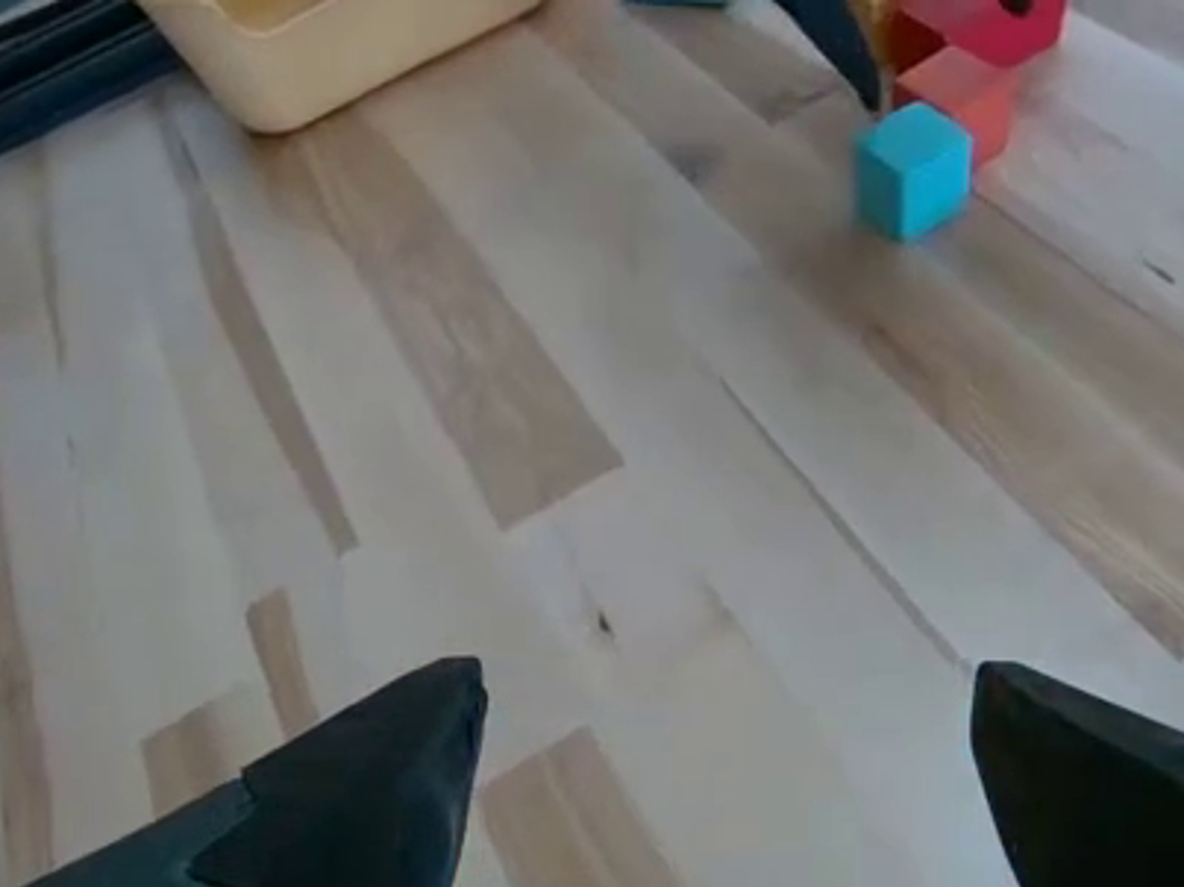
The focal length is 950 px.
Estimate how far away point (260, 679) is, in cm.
30.3
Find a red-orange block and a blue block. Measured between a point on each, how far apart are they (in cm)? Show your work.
Red-orange block: pixel (956, 83), depth ~ 34.7 cm
Blue block: pixel (915, 148), depth ~ 32.7 cm
Gap across the image ~ 3.9 cm
Depth gap = 34.7 - 32.7 = 2.0 cm
Straight-line distance = sqrt(gap across the image**2 + depth gap**2) = sqrt(3.9**2 + 2.0**2) = 4.4 cm
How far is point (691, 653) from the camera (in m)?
0.28
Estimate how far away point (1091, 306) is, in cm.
31.1
